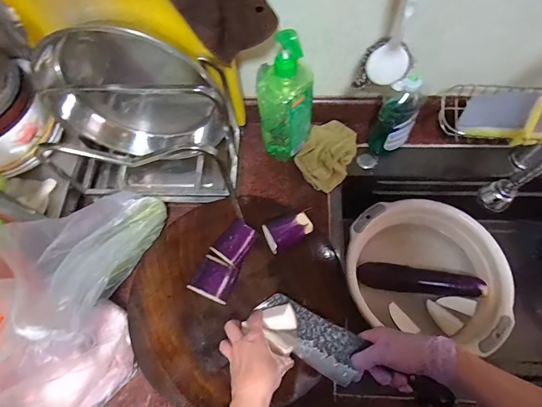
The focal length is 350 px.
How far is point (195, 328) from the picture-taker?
1.791 feet

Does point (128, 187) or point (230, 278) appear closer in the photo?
point (230, 278)

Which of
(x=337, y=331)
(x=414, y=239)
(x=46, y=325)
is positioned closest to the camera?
(x=46, y=325)

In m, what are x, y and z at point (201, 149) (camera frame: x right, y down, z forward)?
(-0.099, -0.078, 0.500)

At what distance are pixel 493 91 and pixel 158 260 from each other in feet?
2.064

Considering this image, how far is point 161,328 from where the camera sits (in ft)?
1.790

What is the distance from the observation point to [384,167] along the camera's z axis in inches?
32.75

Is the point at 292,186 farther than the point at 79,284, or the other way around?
the point at 292,186

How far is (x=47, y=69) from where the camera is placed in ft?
1.671

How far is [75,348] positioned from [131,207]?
225 millimetres

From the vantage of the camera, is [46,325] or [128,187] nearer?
[46,325]

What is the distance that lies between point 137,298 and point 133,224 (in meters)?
0.119

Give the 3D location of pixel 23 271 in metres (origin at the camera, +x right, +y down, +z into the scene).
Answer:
(-0.321, 0.089, 0.454)

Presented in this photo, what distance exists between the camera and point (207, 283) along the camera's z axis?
514mm

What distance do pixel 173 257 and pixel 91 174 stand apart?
23.2cm

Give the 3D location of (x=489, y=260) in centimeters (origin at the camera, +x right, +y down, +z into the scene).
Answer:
(43.1, 11.3, 69.0)

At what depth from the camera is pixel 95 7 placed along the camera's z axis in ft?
1.545

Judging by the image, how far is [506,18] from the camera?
53.7cm

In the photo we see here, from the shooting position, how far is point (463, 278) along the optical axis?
2.269ft

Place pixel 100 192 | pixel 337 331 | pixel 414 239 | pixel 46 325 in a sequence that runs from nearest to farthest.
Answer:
pixel 46 325
pixel 337 331
pixel 100 192
pixel 414 239

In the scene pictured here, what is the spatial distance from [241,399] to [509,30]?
0.661 m

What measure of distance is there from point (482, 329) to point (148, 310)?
23.64 inches

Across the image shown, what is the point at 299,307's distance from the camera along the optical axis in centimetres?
52.5
